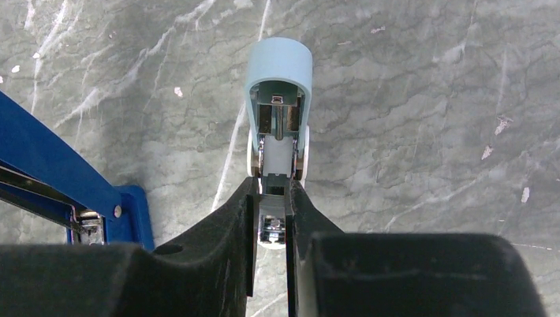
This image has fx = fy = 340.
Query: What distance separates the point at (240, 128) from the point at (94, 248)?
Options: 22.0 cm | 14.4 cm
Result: 14.4 cm
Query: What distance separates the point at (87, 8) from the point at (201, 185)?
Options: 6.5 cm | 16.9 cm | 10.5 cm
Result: 10.5 cm
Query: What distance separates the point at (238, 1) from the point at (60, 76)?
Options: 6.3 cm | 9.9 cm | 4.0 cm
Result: 9.9 cm
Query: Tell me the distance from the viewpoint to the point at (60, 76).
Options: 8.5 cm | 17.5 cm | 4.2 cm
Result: 17.5 cm
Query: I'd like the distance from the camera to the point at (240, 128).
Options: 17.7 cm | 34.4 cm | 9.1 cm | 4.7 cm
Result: 17.7 cm
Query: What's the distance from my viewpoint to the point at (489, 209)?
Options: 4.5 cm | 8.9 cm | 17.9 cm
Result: 17.9 cm
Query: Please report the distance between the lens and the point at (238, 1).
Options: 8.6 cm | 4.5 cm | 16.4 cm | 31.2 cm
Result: 16.4 cm
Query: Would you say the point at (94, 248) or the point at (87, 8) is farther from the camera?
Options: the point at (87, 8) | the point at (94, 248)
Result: the point at (87, 8)
